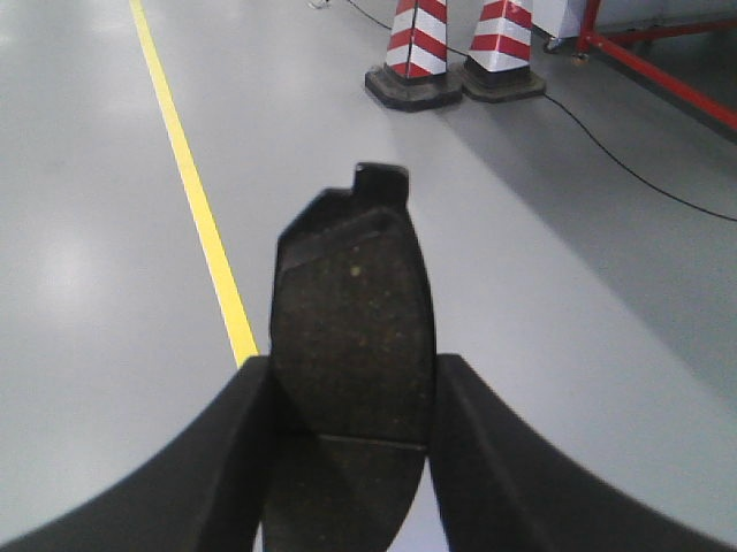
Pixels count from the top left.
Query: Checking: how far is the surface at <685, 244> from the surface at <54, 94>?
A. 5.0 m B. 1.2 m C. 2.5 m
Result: C.
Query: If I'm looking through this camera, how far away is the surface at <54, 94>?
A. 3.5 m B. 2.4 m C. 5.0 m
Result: B.
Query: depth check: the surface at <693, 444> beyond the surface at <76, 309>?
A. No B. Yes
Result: A.
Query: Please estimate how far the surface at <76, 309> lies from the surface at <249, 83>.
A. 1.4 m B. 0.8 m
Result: A.
